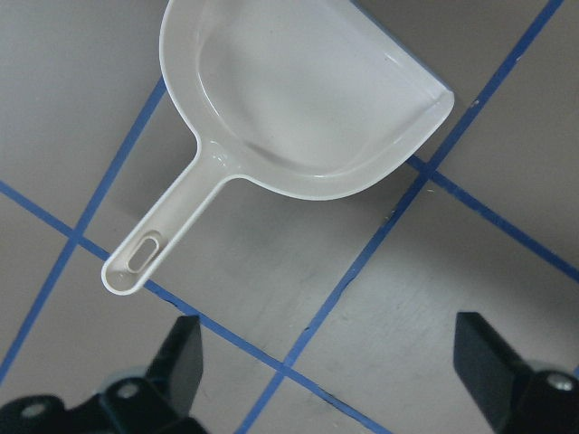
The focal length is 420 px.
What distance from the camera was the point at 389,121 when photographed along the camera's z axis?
1.211ft

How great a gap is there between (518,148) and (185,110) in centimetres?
28.8

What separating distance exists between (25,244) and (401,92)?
38.0cm

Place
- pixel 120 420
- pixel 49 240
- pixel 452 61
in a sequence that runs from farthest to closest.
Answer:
1. pixel 49 240
2. pixel 452 61
3. pixel 120 420

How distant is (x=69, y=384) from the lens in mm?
435

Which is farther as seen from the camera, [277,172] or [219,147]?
[277,172]

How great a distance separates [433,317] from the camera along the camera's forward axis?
40.6 centimetres

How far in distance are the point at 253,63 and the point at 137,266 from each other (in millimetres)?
194

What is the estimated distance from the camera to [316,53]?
361mm

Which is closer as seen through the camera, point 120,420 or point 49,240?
point 120,420

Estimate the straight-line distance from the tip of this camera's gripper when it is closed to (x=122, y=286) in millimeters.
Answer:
203

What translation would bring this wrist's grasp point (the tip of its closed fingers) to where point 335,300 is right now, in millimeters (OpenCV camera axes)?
(25, 43, 247)

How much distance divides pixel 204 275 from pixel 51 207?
0.158 m

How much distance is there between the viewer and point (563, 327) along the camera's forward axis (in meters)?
0.403

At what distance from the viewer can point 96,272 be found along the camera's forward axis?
411 mm

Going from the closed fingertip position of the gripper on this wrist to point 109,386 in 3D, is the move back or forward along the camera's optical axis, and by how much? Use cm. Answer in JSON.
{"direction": "back", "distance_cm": 6.1}

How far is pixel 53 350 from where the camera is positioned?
1.406ft

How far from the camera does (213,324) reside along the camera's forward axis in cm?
41.6

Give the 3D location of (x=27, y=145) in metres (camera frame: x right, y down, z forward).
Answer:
(-0.250, -0.066, 0.391)

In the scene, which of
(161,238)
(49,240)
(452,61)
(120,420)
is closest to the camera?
(120,420)

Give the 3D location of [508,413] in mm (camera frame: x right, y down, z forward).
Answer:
(40, 37, 79)

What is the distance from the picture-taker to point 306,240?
0.397 m

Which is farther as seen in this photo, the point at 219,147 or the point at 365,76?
the point at 365,76

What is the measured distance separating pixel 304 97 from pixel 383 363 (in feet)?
0.870

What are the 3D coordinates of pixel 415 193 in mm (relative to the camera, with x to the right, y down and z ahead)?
(108, -20, 385)

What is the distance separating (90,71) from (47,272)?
0.647 feet

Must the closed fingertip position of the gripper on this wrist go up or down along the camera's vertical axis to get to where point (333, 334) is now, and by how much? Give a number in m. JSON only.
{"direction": "down", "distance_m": 0.077}
